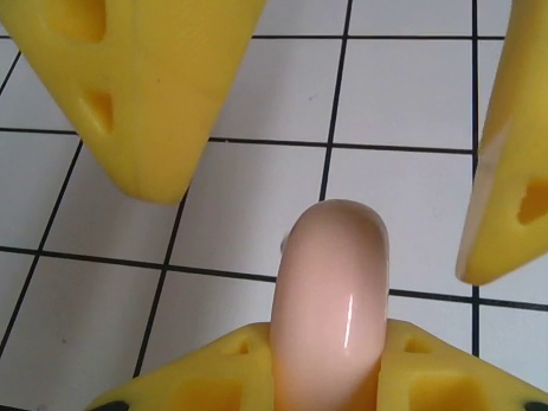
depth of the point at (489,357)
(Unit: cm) Somewhere near 25.8cm.
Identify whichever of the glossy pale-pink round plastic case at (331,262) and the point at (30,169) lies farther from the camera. Farther: the point at (30,169)
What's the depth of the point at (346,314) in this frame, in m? It's roughly 0.073m from the lens.
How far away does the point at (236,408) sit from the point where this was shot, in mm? The camera is 74mm from the point at (236,408).
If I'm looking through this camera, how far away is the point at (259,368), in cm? The camera is 7.5cm from the point at (259,368).
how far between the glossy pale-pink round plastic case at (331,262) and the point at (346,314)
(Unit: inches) My estimate is 0.4in.
